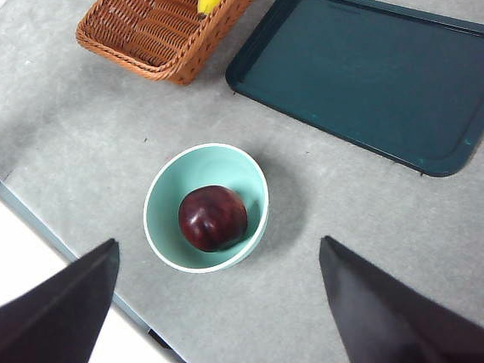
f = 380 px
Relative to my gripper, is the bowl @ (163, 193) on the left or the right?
Going by the photo, left.
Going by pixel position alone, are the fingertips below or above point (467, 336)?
The fingertips appear above point (467, 336) in the photo.
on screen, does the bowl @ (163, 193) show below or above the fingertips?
In the picture, the bowl @ (163, 193) is above the fingertips.
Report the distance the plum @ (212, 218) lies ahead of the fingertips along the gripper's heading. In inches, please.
7.4 inches forward.
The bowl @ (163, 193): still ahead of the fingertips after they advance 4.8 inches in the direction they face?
yes
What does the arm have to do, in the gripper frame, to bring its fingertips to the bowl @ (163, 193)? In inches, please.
You'd move 2.2 inches left, 4.0 inches down and 9.5 inches forward.
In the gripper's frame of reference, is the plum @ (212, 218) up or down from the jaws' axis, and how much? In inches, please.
It's 3.8 inches down in the gripper's frame.
